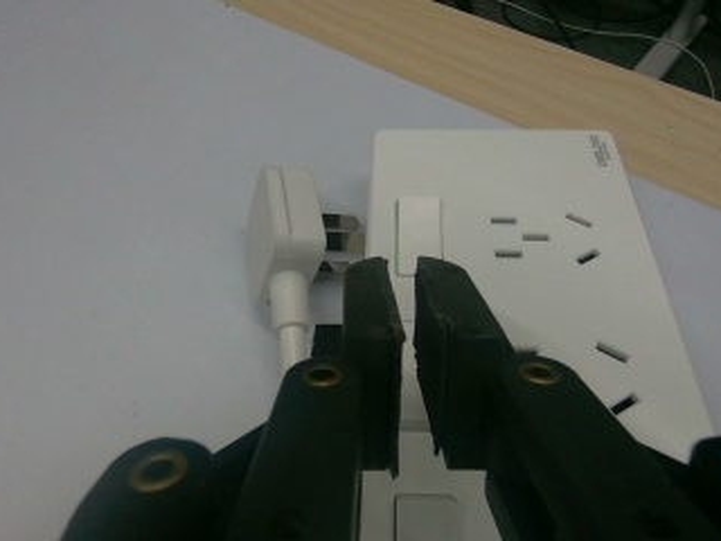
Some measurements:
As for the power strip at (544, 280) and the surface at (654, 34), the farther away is the surface at (654, 34).
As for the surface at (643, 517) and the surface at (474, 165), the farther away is the surface at (474, 165).
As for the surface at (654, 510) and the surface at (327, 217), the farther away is the surface at (327, 217).
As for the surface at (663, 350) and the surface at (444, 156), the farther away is the surface at (444, 156).
